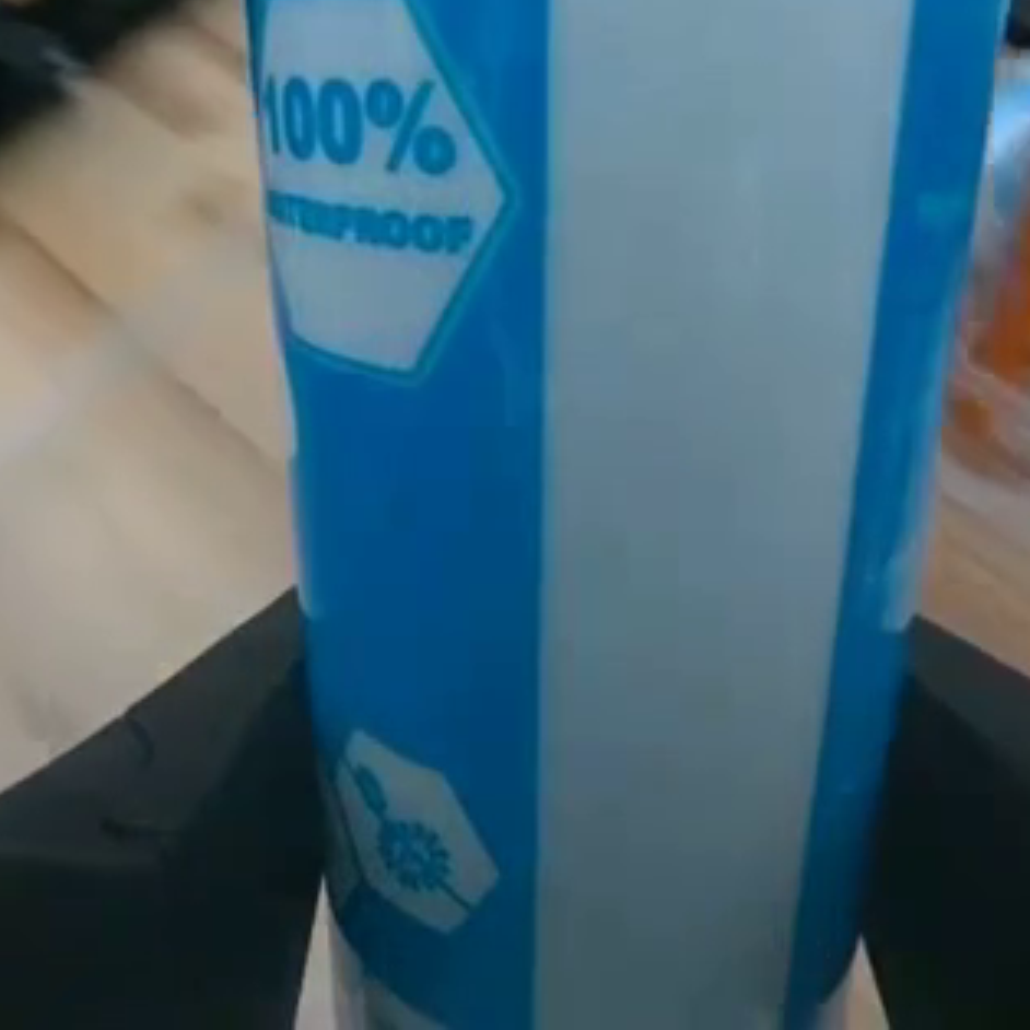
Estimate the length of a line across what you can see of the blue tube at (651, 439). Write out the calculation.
True span ≈ 4.3 cm
Opposite edges: (296, 439), (933, 439)
Span in pixels = 933 - 296 = 637 px
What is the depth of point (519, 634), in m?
0.068
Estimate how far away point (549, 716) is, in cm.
7.0
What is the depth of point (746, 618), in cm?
6.8
